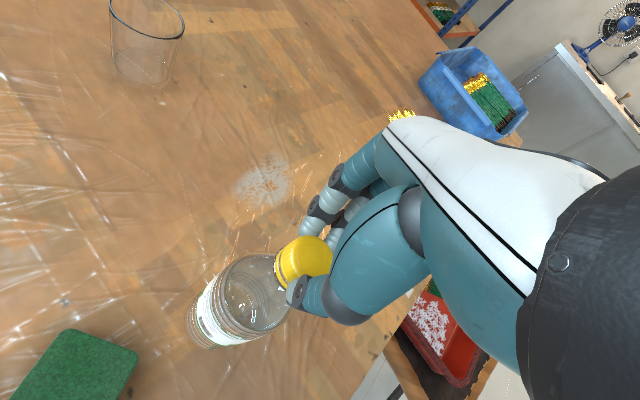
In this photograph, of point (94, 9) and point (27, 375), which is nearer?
point (27, 375)

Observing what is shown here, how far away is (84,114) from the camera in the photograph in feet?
1.200

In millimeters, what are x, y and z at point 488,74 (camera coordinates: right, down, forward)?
(627, -467, 1145)

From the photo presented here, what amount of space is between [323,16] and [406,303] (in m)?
0.723

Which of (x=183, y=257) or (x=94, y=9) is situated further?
(x=94, y=9)

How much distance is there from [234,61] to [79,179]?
1.071 feet

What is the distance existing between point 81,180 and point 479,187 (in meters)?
0.395

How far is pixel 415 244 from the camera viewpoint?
0.087 meters

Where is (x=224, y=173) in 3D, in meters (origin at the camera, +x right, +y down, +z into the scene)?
(-0.134, -0.037, 0.430)

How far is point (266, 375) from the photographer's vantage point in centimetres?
34.1

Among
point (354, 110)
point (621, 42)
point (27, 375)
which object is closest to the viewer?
point (27, 375)

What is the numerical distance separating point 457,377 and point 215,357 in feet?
2.112

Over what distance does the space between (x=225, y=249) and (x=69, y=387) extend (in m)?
0.184

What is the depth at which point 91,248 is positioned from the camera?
1.016 ft

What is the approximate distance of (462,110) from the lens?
0.857 meters

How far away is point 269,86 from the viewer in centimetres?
56.3

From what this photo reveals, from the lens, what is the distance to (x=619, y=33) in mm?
2190

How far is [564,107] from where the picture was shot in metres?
2.092

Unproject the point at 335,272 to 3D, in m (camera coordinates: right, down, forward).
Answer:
(0.005, 0.025, 0.108)

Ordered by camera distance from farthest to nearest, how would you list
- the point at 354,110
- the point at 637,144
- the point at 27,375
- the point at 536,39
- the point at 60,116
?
1. the point at 536,39
2. the point at 637,144
3. the point at 354,110
4. the point at 60,116
5. the point at 27,375

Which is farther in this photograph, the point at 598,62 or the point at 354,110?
the point at 598,62

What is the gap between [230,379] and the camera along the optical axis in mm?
322

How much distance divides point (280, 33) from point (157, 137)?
0.398m
